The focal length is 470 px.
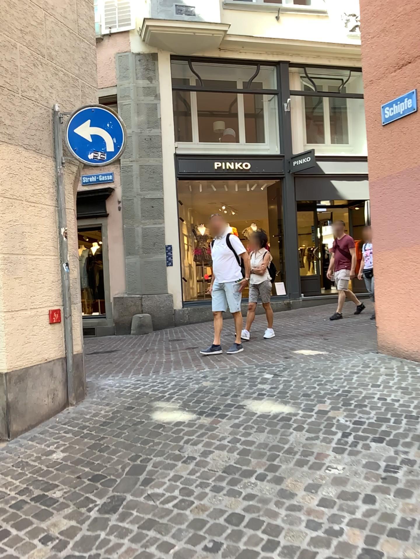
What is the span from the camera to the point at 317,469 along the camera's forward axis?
106 inches

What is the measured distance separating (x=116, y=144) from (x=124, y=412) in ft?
7.80

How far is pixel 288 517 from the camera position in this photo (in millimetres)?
2270

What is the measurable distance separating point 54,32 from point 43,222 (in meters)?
1.85

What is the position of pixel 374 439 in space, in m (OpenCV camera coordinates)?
(1.04, 1.03, 2.97)

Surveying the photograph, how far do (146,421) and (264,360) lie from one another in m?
1.67

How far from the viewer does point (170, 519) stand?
2.37 metres

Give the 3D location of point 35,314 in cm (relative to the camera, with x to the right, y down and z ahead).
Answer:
(-145, 30, 386)

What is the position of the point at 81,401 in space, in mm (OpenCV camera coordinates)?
(-1194, 1141, 4301)

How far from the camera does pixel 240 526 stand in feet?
7.37

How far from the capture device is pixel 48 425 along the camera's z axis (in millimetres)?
3762

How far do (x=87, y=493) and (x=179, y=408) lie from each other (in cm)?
124

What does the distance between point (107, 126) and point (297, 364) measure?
2900 mm

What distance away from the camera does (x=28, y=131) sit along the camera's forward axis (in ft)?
12.8

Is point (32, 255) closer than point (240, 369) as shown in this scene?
Yes

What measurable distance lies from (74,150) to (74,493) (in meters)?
2.87

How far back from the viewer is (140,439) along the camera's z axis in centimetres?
338

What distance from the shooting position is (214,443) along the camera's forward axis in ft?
10.4

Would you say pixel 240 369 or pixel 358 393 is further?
pixel 240 369

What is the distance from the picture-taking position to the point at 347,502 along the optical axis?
2.34 m
